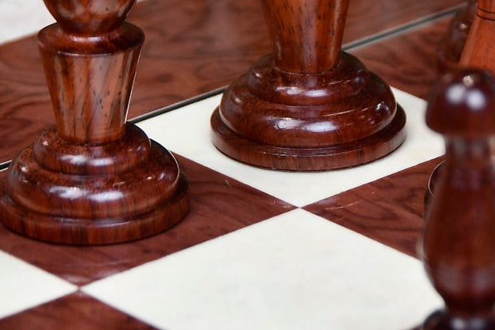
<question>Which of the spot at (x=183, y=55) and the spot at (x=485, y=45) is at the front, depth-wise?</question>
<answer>the spot at (x=485, y=45)</answer>
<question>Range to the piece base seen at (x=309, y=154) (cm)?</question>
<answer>57.1 cm</answer>
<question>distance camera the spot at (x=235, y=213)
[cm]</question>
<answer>55.6 cm</answer>
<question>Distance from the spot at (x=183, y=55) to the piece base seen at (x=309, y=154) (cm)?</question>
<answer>7.4 cm</answer>
